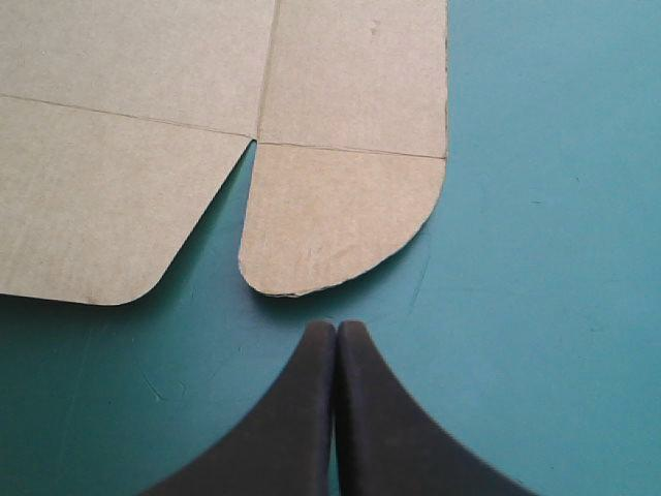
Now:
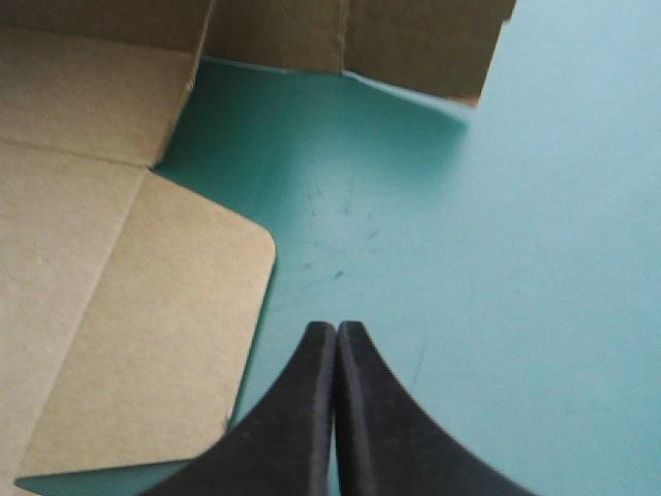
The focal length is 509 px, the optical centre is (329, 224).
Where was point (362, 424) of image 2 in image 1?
on the gripper
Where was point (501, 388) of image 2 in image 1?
[514, 303]
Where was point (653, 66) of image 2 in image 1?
out of view
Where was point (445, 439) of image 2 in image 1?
on the gripper
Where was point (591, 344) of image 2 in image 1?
[619, 256]
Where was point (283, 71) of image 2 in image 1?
out of view
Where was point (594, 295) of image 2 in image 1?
[623, 201]
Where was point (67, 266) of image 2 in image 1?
out of view
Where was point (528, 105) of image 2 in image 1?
out of view
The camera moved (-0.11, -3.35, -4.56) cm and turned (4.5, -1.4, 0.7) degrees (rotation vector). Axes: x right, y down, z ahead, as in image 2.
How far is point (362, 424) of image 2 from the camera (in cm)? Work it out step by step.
Same point in image 1: it moves with the camera, so can't triangulate
Depth by eye ≈ 7.7 cm
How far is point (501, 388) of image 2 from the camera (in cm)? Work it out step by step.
Same point in image 1: (514, 303)
Lens distortion: small
With the camera's turn undone = (514, 303) rotated by (-4.5, 1.4, -0.7) degrees = (532, 343)
Parallax in y = 343 − 388 = -45 px
Pixels from centre = 343 − 224 = 119 px
Depth = (focal length × move down − pixels from centre × move ahead) ÷ parallax = (509 × (-3.35) − 119 × (-4.56)) ÷ (-45) = (-1705.15 − (-542.64)) ÷ (-45) = -1162.51 ÷ (-45) = 25.8 cm
